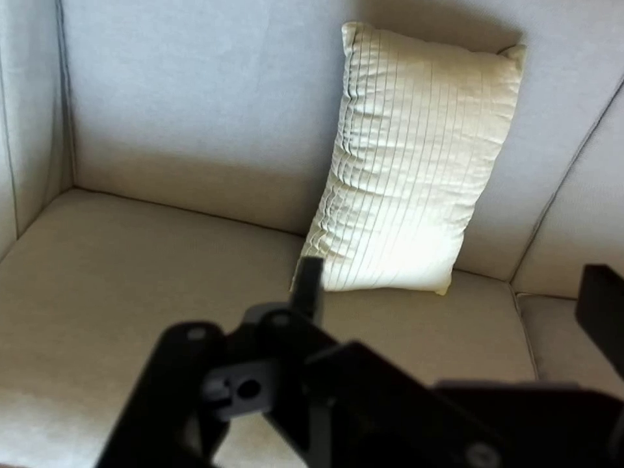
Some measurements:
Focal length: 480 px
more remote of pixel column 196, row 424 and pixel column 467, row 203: pixel column 467, row 203
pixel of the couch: column 193, row 85
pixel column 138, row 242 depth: 79.9cm
